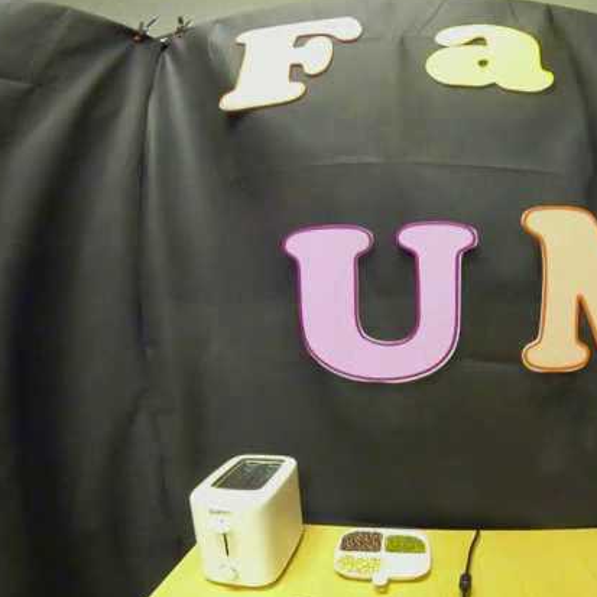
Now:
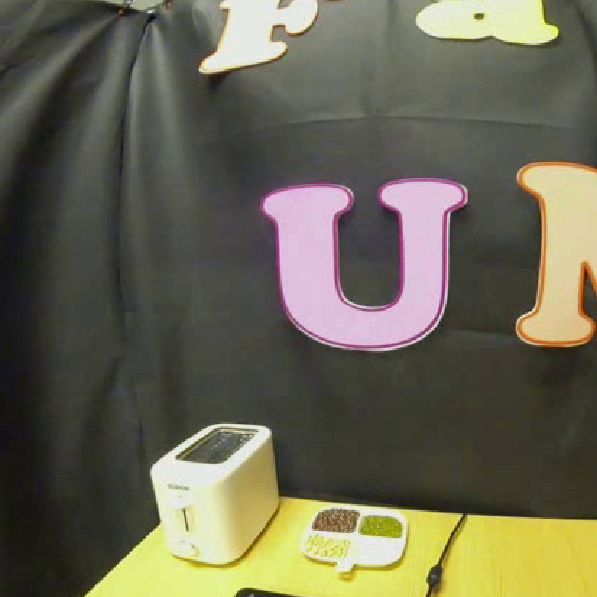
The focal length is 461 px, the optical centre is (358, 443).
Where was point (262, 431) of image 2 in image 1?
[287, 461]
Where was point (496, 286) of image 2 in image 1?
[503, 320]
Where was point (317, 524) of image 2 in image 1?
[344, 545]
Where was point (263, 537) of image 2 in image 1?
[294, 560]
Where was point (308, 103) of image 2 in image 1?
[328, 146]
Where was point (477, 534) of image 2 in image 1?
[493, 546]
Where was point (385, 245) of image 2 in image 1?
[401, 283]
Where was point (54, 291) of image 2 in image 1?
[78, 322]
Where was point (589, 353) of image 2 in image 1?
[585, 376]
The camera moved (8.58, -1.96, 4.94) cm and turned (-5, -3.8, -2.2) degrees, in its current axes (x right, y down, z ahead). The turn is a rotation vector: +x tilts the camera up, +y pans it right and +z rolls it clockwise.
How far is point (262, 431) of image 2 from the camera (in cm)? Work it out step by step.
In image 1: (287, 461)
Lens distortion: small
With the camera's turn undone = (287, 461) rotated by (5, 3.8, 2.2) degrees = (318, 419)
Parallax in x = 318 - 262 = 56 px
Pixels from centre = 318 - 358 = -40 px
Depth = (focal length * move right - pixels from centre * move ahead) / parallax = (461 * 8.58 - (-40) * 4.94) / 56 = (3955.38 - (-197.6)) / 56 = 4152.98 / 56 = 74.2 cm
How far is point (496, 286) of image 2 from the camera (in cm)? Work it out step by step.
In image 1: (503, 320)
Lens distortion: too large to triangulate
Depth: about 59.5 cm
